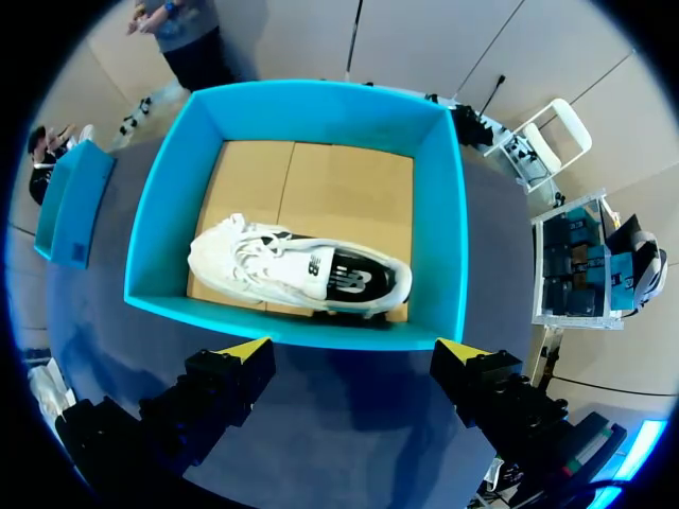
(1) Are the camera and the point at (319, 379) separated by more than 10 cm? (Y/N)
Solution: Y
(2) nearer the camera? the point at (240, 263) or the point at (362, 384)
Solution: The point at (240, 263)
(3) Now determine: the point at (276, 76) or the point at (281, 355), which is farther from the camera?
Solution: The point at (276, 76)
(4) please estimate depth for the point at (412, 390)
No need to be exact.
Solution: 31 cm
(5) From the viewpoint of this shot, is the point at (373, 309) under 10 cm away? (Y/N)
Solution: N
